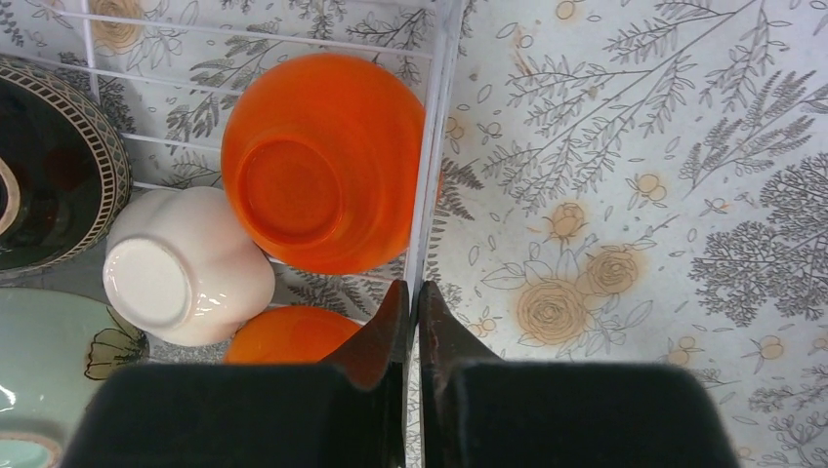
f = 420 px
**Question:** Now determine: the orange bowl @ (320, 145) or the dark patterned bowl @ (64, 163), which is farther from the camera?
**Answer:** the dark patterned bowl

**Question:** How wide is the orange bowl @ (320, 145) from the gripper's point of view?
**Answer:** 8.5 centimetres

